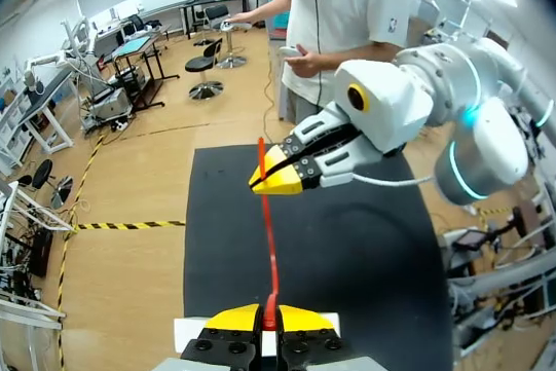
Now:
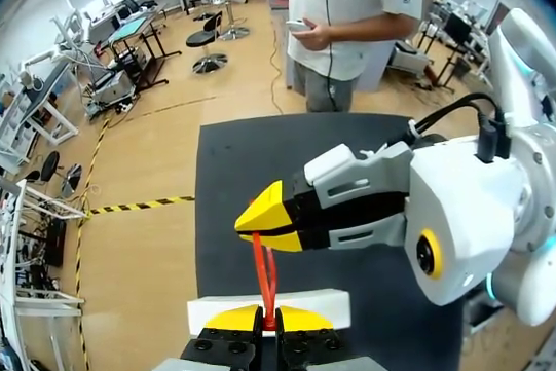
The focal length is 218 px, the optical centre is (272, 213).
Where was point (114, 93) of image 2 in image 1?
[112, 109]
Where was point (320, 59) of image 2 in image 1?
[310, 87]
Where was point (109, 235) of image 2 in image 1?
[95, 252]
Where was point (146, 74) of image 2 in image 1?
[144, 94]
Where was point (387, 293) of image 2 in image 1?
[376, 316]
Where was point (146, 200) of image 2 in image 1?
[134, 221]
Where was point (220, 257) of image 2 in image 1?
[208, 278]
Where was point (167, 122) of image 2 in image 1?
[160, 145]
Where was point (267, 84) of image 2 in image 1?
[260, 115]
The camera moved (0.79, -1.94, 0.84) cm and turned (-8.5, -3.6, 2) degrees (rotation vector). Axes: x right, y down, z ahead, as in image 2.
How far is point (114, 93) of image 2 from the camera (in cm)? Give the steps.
Match in image 1: (112, 109)
Lens distortion: too large to triangulate
Depth by eye: about 152.1 cm
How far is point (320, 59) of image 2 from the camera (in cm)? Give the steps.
Match in image 1: (310, 87)
Lens distortion: too large to triangulate
Depth by eye: about 58.6 cm
